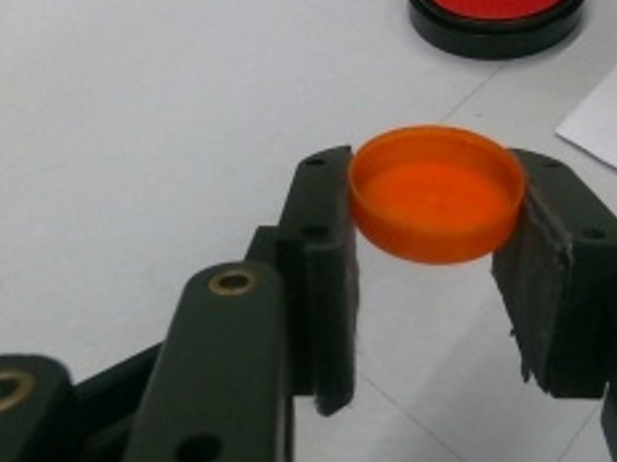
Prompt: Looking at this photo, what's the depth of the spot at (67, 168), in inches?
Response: Approx. 8.3 in.

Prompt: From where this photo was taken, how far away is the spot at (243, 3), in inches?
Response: Approx. 10.0 in.

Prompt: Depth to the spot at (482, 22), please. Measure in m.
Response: Approx. 0.199 m.

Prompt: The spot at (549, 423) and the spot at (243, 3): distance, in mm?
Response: Approx. 206 mm.

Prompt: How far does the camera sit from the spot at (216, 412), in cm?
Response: Approx. 5.7 cm.

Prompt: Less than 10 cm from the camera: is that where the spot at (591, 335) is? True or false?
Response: True.

